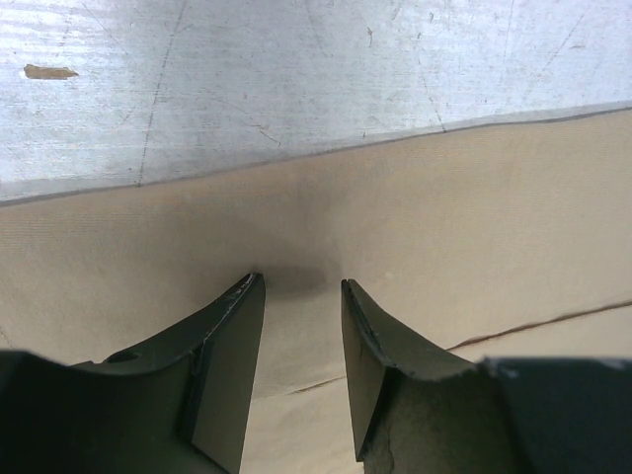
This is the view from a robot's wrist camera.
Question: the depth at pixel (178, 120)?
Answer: Depth: 12.1 centimeters.

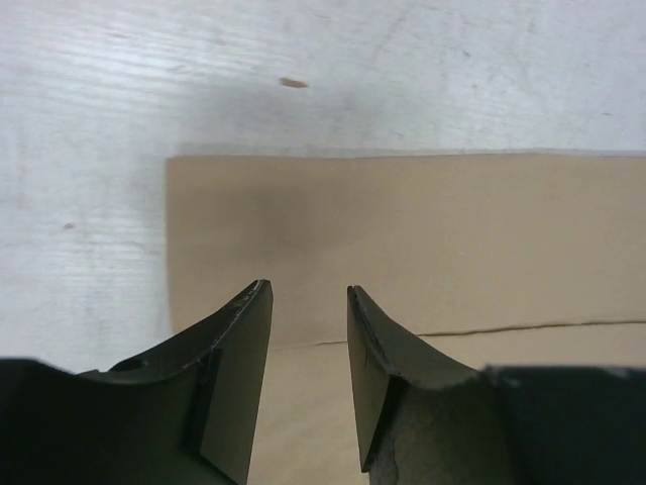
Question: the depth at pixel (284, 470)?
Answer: Depth: 25.8 centimeters.

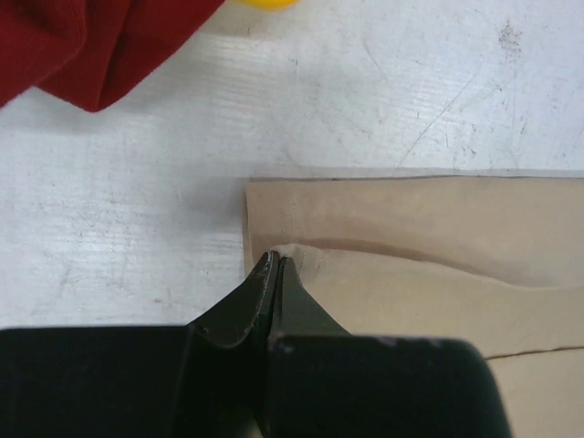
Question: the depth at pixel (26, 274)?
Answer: Depth: 17.8 centimeters.

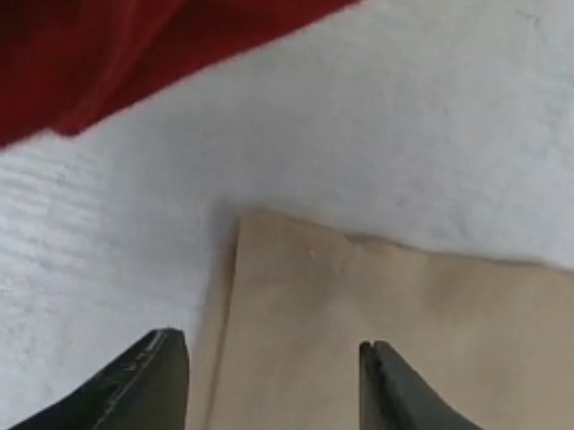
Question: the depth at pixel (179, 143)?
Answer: Depth: 17.7 centimeters.

